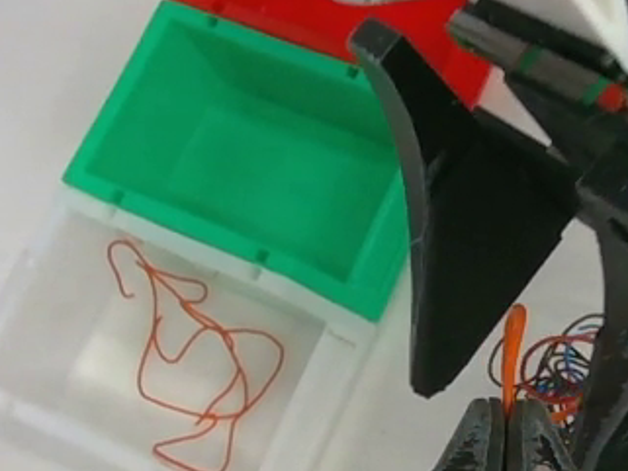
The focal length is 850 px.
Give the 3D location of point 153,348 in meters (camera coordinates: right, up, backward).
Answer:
(-0.093, -0.070, -0.543)

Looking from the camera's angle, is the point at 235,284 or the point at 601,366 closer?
the point at 601,366

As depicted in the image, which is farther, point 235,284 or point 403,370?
point 235,284

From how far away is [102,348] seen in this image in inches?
21.74

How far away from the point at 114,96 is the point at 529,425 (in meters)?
0.429

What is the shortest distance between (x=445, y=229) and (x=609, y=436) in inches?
3.15

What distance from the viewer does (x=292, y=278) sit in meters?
0.453

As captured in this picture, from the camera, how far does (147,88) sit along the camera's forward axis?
0.524 metres

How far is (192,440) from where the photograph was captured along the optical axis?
516mm

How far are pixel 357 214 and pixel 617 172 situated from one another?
1.237 ft

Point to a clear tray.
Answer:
(47, 333)

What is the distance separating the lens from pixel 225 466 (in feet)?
1.644

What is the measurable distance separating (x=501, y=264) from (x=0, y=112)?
452 millimetres

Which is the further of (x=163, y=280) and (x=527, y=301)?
(x=163, y=280)

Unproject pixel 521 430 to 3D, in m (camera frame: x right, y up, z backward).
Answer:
(0.029, -0.028, -0.116)

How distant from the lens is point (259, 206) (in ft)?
1.810

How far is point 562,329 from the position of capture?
1.569 feet

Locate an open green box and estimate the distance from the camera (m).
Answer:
(243,167), 0.564 m

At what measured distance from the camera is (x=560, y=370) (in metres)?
0.457

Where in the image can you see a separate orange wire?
(194, 372)
